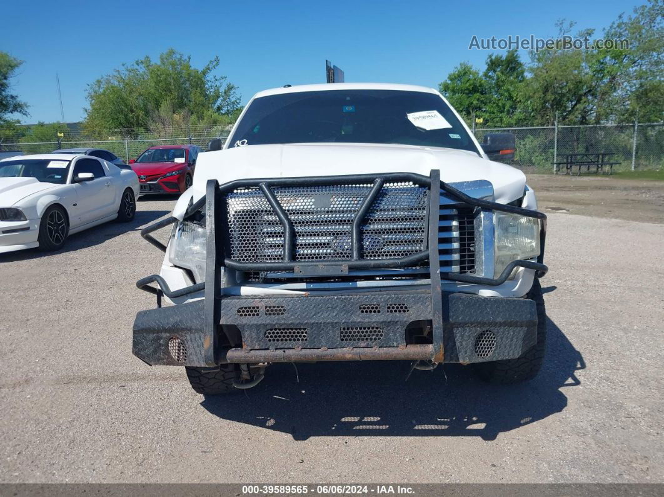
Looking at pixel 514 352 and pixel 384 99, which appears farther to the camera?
pixel 384 99

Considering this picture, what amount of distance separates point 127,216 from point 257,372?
31.5 ft

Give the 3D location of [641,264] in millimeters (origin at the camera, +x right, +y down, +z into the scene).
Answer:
(3973, 209, 7383)

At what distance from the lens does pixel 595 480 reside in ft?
9.10

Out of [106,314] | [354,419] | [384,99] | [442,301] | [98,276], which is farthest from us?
[98,276]

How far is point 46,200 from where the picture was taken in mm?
8828

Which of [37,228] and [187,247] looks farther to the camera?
[37,228]

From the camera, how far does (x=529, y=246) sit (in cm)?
308

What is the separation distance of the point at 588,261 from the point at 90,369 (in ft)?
20.7

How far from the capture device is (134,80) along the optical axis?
43344 mm

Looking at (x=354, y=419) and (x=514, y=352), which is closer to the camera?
(x=514, y=352)

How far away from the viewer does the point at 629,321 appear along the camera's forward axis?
17.0 ft

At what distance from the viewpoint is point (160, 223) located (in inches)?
128

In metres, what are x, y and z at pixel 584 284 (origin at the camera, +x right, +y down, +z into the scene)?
(2.85, 0.41, 6.49)

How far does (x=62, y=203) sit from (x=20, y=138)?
125ft

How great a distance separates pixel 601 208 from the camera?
13.1m

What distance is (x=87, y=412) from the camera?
3.59 m

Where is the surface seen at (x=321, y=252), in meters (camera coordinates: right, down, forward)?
(-0.05, 0.02, 2.86)

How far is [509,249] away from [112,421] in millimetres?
2532

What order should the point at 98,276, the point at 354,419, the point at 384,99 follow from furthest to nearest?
the point at 98,276 > the point at 384,99 > the point at 354,419

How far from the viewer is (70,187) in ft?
31.6

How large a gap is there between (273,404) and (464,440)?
122 centimetres

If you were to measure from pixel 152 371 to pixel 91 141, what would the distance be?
90.3ft
